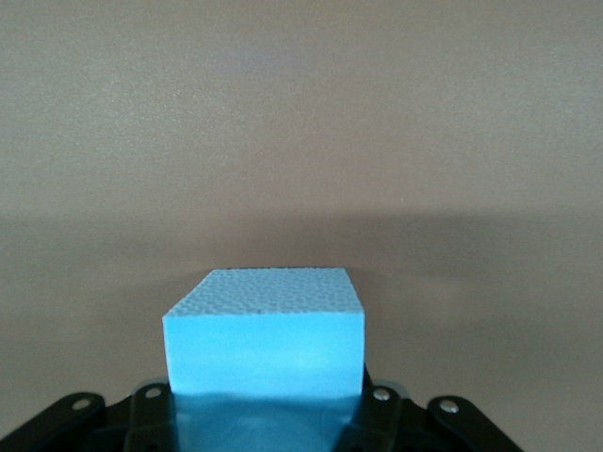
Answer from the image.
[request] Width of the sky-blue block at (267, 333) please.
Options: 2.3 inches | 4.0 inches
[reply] 2.3 inches
